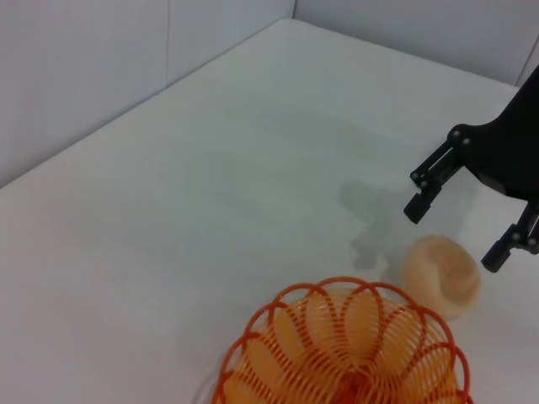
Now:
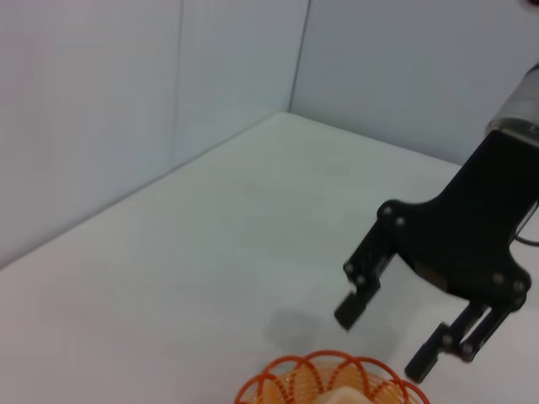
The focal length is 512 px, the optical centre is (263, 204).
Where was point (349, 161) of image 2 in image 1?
[359, 72]
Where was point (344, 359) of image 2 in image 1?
[358, 285]
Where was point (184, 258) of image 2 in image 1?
[186, 181]
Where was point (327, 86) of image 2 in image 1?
out of view
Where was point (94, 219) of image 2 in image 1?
[88, 140]
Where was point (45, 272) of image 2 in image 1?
[39, 197]
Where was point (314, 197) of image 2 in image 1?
[323, 113]
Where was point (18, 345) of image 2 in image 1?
[15, 275]
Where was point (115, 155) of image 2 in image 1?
[106, 68]
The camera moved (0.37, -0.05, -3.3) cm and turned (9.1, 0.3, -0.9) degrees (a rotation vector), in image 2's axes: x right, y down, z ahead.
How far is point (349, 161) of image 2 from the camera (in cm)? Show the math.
Same point in image 1: (359, 72)
Lens distortion: small
Without the rotation = (359, 72) rotated by (-9.1, -0.3, 0.9) degrees = (355, 158)
Parallax in x = 355 - 349 = 6 px, too small to triangulate
Depth by eye ≈ 79.7 cm
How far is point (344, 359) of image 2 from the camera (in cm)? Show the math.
Same point in image 1: (358, 285)
Lens distortion: small
Without the rotation = (358, 285) rotated by (-9.1, -0.3, 0.9) degrees = (357, 373)
Parallax in y = 373 - 359 = 14 px
Pixels from centre = 373 - 204 = 169 px
Depth = (focal length * move down - pixels from centre * move ahead) / parallax = (512 * (-0.05) - 169 * (-3.3)) / 14 = (-25.6 - (-557.7)) / 14 = 532.1 / 14 = 38.0 cm
